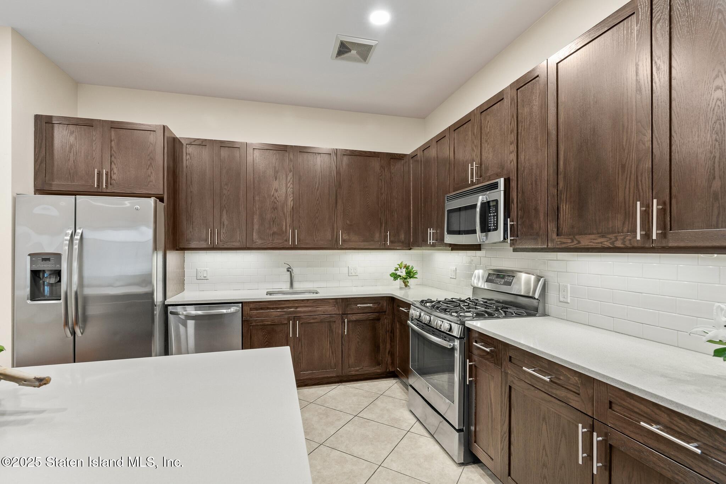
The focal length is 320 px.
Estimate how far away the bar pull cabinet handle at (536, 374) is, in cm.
147.2
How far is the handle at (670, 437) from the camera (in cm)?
100.9
